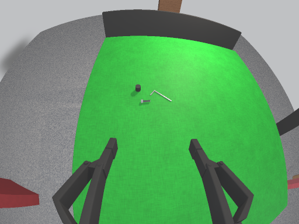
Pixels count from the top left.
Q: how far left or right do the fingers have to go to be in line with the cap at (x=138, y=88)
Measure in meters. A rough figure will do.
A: Left by 0.04 m.
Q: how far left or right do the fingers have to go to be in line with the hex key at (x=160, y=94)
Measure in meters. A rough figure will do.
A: Right by 0.03 m.
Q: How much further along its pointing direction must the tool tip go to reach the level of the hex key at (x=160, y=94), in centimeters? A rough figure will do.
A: ~28 cm.
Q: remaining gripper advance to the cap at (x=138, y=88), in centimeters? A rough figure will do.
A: ~28 cm.
